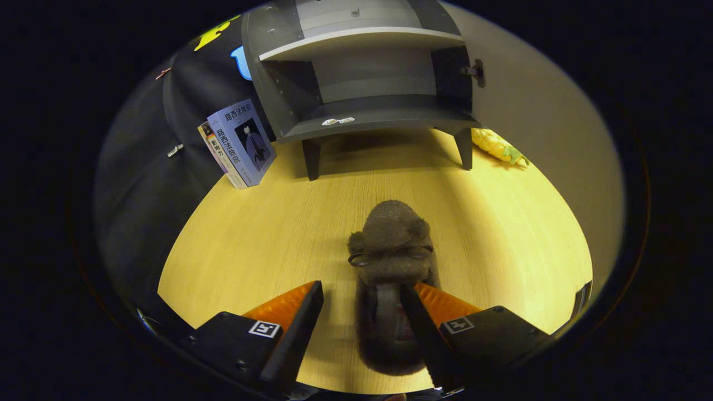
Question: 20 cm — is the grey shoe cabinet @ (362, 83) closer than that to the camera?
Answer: No

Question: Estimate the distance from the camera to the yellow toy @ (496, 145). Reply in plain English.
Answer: Somewhere near 29.2 cm.

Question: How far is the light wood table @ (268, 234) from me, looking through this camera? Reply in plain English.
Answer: Close to 28.4 cm.

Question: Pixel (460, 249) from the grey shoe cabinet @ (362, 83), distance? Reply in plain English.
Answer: Straight line: 50.9 cm.

